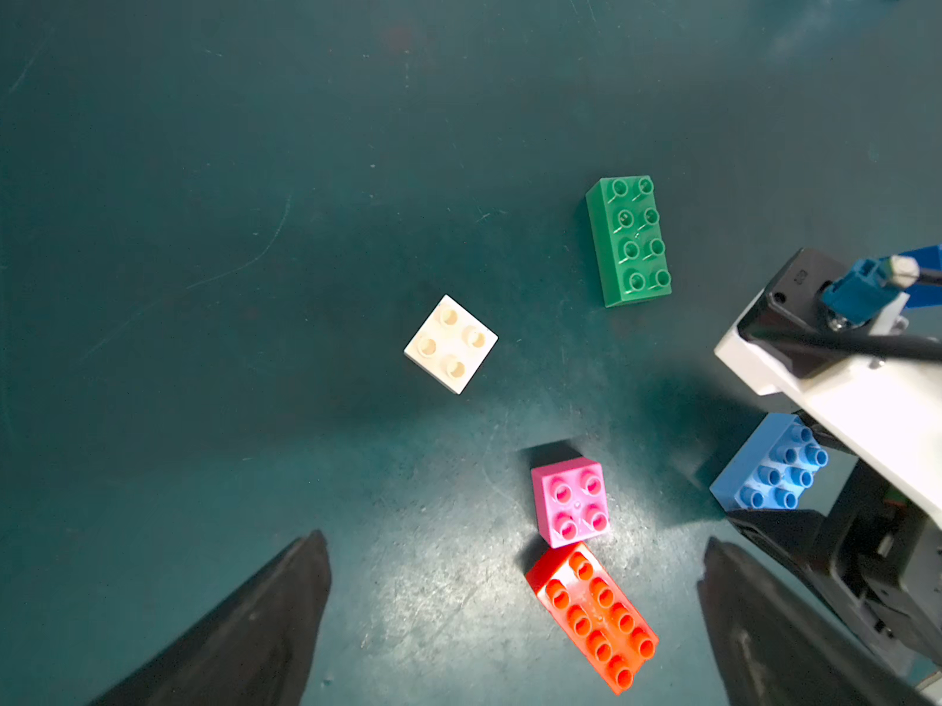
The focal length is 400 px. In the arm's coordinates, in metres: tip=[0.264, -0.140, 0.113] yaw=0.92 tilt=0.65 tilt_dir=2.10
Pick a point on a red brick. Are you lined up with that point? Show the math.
Red brick: at (591, 616)
Spot straight below the gripper: (459, 480)
Gap right in the picture ≈ 0.061 m
Gap up in the picture ≈ -0.059 m
Picture right, in the arm's axes = (cos(yaw), sin(yaw)) = (cos(0.92), sin(0.92)) = (0.606, 0.796)
Picture up, in the arm's axes = (-sin(yaw), cos(yaw)) = (-0.796, 0.606)
Move = gap right × picture right + gap up × picture up = 0.061 × (0.606, 0.796) + (-0.059) × (-0.796, 0.606) = (0.084, 0.013) m
Target = tip + move = (0.264, -0.140) + (0.084, 0.013) = (0.348, -0.127) m
Length of the move = √(0.084² + 0.013²) = 0.085 m
Lined up (within 0.02 m)? 0.085 ≥ 0.02, so no
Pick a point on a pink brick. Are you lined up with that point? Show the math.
Pink brick: at (570, 501)
Spot straight below the gripper: (459, 480)
Gap right in the picture ≈ 0.052 m
Gap up in the picture ≈ -0.008 m
Picture right, in the arm's axes = (cos(yaw), sin(yaw)) = (cos(0.92), sin(0.92)) = (0.606, 0.796)
Picture up, in the arm's axes = (-sin(yaw), cos(yaw)) = (-0.796, 0.606)
Move = gap right × picture right + gap up × picture up = 0.052 × (0.606, 0.796) + (-0.008) × (-0.796, 0.606) = (0.038, 0.037) m
Target = tip + move = (0.264, -0.140) + (0.038, 0.037) = (0.302, -0.103) m
Length of the move = √(0.038² + 0.037²) = 0.053 m
Lined up (within 0.02 m)? 0.053 ≥ 0.02, so no
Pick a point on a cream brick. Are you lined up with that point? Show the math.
Cream brick: at (452, 343)
Spot straight below the gripper: (459, 480)
Gap right in the picture ≈ -0.005 m
Gap up in the picture ≈ 0.061 m
Picture right, in the arm's axes = (cos(yaw), sin(yaw)) = (cos(0.92), sin(0.92)) = (0.606, 0.796)
Picture up, in the arm's axes = (-sin(yaw), cos(yaw)) = (-0.796, 0.606)
Move = gap right × picture right + gap up × picture up = -0.005 × (0.606, 0.796) + 0.061 × (-0.796, 0.606) = (-0.052, 0.033) m
Target = tip + move = (0.264, -0.140) + (-0.052, 0.033) = (0.212, -0.107) m
Length of the move = √((-0.052)² + 0.033²) = 0.062 m
Lined up (within 0.02 m)? 0.062 ≥ 0.02, so no
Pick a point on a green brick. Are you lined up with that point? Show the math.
Green brick: at (629, 242)
Spot straight below the gripper: (459, 480)
Gap right in the picture ≈ 0.085 m
Gap up in the picture ≈ 0.113 m
Picture right, in the arm's axes = (cos(yaw), sin(yaw)) = (cos(0.92), sin(0.92)) = (0.606, 0.796)
Picture up, in the arm's axes = (-sin(yaw), cos(yaw)) = (-0.796, 0.606)
Move = gap right × picture right + gap up × picture up = 0.085 × (0.606, 0.796) + 0.113 × (-0.796, 0.606) = (-0.038, 0.136) m
Target = tip + move = (0.264, -0.140) + (-0.038, 0.136) = (0.226, -0.004) m
Length of the move = √((-0.038)² + 0.136²) = 0.141 m
Lined up (within 0.02 m)? 0.141 ≥ 0.02, so no
